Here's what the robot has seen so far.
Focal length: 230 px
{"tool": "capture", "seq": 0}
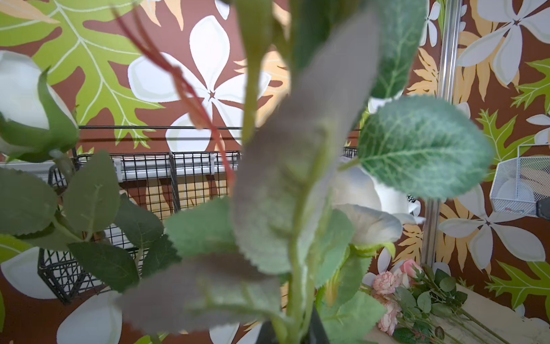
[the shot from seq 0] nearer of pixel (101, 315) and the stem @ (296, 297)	the stem @ (296, 297)
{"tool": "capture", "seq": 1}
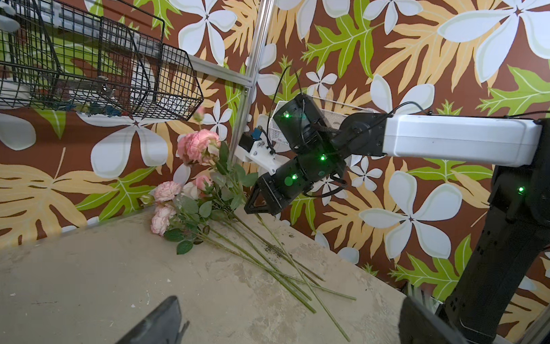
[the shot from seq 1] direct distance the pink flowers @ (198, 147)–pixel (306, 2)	56.5 centimeters
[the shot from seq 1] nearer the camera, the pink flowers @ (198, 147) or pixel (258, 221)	the pink flowers @ (198, 147)
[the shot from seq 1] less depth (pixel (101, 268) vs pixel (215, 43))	pixel (101, 268)
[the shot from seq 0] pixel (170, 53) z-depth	37.0 centimeters
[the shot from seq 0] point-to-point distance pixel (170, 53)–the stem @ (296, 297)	40.2 centimeters
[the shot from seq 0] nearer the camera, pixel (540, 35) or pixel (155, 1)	pixel (155, 1)
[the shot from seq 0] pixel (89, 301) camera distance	36.7 centimeters
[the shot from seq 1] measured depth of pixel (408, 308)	8.3 centimeters
